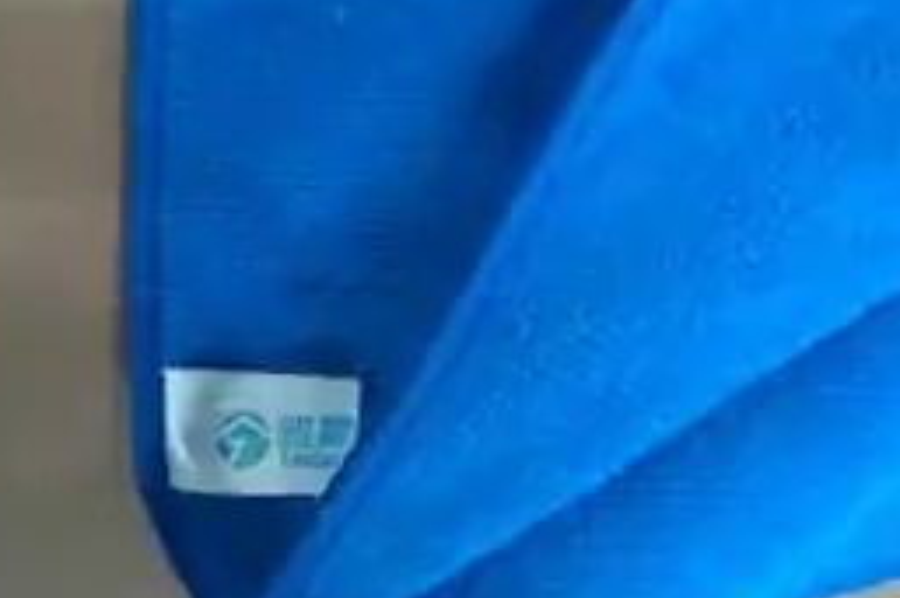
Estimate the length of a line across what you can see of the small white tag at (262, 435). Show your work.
Actual span: about 2.2 cm
Endpoints: (262, 372), (262, 494)
Apparent span = 494 - 372 = 122 px
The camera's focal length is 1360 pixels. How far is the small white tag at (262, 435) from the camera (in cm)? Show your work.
Depth = focal length * actual span / apparent span = 1360 * 2.2 / 122 = 24.5 cm
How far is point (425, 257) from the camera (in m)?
0.23
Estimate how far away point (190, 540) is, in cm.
23.6
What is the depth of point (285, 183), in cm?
22.2
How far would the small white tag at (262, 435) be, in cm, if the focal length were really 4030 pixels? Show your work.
Depth = focal length * actual span / apparent span = 4030 * 2.2 / 122 = 72.7 cm
